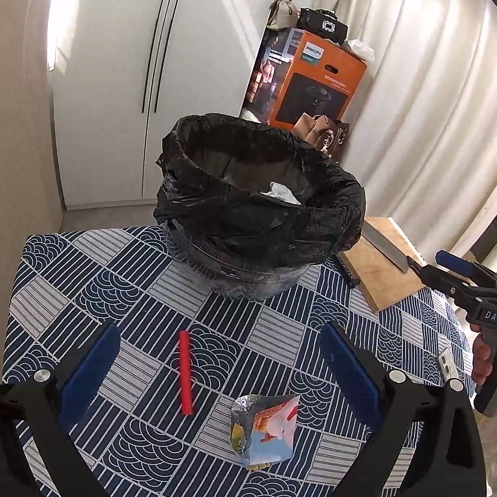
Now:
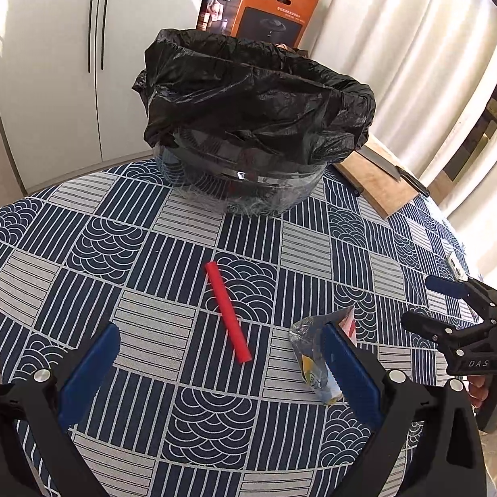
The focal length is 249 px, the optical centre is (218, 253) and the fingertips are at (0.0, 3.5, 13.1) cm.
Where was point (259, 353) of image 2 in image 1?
[202, 411]
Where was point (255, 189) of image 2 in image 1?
[234, 279]
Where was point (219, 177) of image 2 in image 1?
[204, 264]
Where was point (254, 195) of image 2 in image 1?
[237, 281]
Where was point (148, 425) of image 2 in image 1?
[99, 435]
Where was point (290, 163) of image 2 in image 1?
[262, 266]
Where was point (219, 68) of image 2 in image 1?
[204, 180]
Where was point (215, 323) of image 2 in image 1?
[173, 379]
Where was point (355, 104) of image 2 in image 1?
[328, 217]
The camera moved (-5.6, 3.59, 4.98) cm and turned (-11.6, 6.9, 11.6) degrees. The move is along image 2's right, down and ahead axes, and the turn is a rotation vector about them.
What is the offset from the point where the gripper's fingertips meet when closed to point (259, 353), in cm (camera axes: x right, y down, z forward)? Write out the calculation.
Match in image 1: (202, 411)
Lens distortion: noticeable, but triangulation still works here
Corrected for the turn = (202, 411) rotated by (11.6, -6.9, -11.6) degrees = (199, 351)
Parallax in x = 199 - 259 = -60 px
Pixels from centre = 199 - 218 = -19 px
Depth = (focal length * move right - pixels from centre * move ahead) / parallax = (249 * (-5.6) - (-19) * 4.98) / (-60) = (-1394.4 - (-94.62)) / (-60) = -1299.78 / (-60) = 21.7 cm
Right of the camera ≈ 3.8 cm
Down from the camera ≈ 9.3 cm
From the fingertips = (right, down, depth) - fingertips = (3.8, 9.3, 21.7) - (0.0, 3.5, 13.1) = (3.8, 5.8, 8.6) cm
If I closed now, would that point be between the fingertips? no
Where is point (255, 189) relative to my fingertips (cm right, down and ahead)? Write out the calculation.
Match in image 1: (234, 279)
Lens distortion: small
Corrected for the turn = (234, 279) rotated by (11.6, -6.9, -11.6) degrees = (204, 228)
Parallax in x = 204 - 255 = -51 px
Pixels from centre = 204 - 218 = -14 px
Depth = (focal length * move right - pixels from centre * move ahead) / parallax = (249 * (-5.6) - (-14) * 4.98) / (-51) = (-1394.4 - (-69.72)) / (-51) = -1324.68 / (-51) = 26.0 cm
Right of the camera ≈ 4.0 cm
Down from the camera ≈ -6.9 cm
From the fingertips = (right, down, depth) - fingertips = (4.0, -6.9, 26.0) - (0.0, 3.5, 13.1) = (4.0, -10.4, 12.9) cm
If I closed now, would that point be between the fingertips? no
